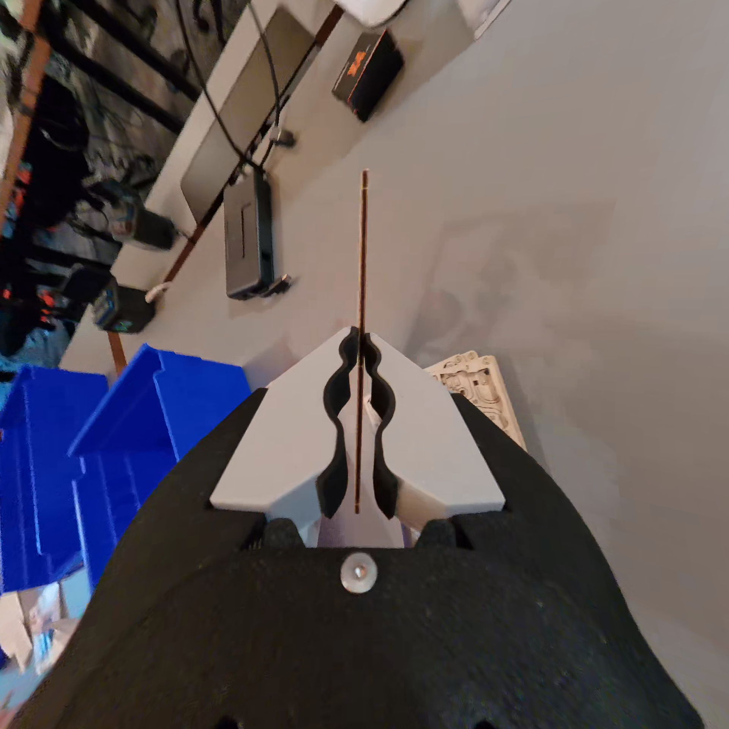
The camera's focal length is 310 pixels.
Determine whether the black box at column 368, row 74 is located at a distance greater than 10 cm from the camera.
Yes.
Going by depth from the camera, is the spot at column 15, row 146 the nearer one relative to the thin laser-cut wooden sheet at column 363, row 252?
No.
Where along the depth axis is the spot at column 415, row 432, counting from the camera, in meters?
0.082 m.
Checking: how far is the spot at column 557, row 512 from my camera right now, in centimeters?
6.3 cm.
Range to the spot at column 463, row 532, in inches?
2.4 in.
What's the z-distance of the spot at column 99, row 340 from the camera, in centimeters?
57.8 cm.
